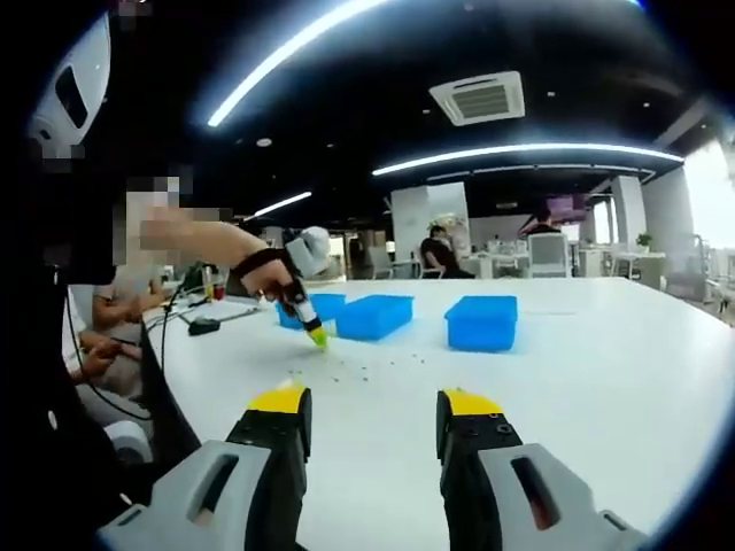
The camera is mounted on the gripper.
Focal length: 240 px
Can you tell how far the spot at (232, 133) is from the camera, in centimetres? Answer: 222 centimetres
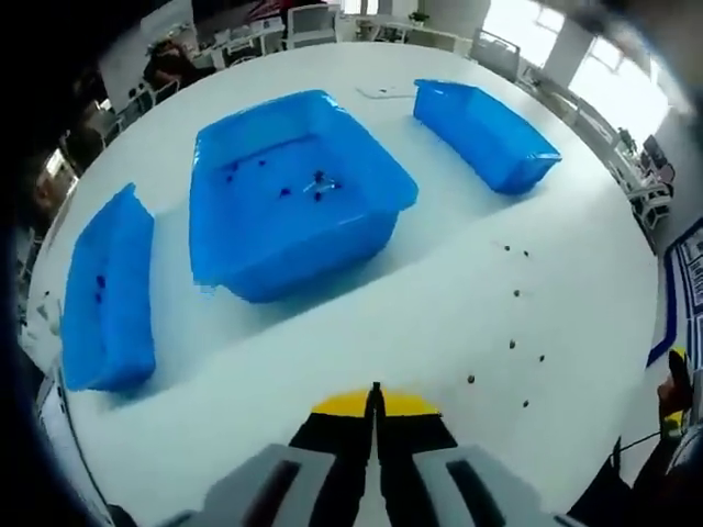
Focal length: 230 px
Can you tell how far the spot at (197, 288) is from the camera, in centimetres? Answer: 13 centimetres
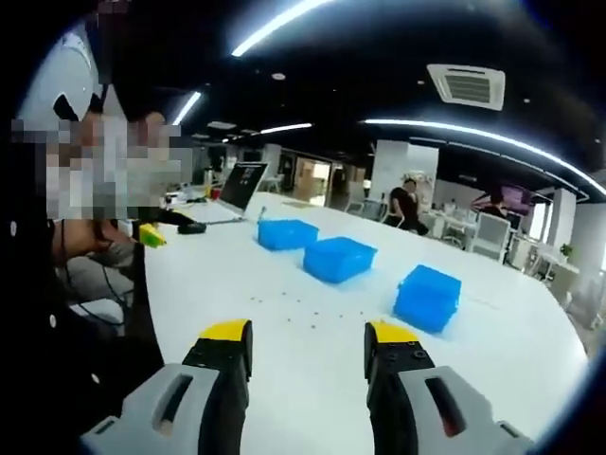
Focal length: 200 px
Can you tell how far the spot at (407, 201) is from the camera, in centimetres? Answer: 273 centimetres
